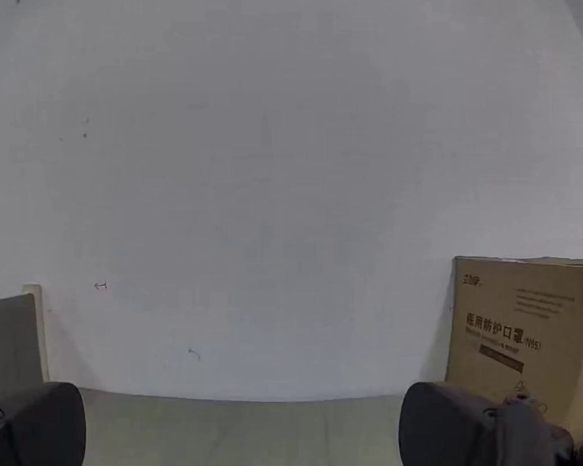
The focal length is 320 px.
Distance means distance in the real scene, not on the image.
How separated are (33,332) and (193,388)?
2.001 ft

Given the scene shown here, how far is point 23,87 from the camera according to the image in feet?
3.104

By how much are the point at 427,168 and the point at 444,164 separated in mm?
77

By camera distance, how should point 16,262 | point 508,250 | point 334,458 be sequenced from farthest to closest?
point 508,250 > point 16,262 > point 334,458

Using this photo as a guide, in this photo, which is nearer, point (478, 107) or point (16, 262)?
point (16, 262)

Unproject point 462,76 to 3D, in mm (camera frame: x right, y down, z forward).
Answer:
(717, -630, 1132)

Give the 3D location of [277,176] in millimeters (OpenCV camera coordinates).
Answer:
(-43, -185, 1046)

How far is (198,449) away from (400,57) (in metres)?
1.457

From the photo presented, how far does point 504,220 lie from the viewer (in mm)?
1133

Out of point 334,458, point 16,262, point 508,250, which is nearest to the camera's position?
point 334,458

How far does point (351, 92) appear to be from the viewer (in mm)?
1084

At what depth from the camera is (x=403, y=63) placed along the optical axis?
3.641ft

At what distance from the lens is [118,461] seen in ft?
1.854

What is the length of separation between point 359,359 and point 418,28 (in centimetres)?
130.2

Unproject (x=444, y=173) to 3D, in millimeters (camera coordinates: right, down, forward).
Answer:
(565, -215, 1109)

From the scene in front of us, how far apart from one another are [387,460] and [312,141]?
96.6cm

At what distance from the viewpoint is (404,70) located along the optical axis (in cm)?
110.9

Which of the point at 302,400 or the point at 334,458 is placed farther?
the point at 302,400

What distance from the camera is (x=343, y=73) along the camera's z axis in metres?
1.085

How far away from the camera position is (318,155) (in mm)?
1063

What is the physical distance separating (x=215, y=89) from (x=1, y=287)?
1.132m

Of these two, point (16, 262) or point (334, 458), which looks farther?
point (16, 262)

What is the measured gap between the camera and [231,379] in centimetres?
100.1
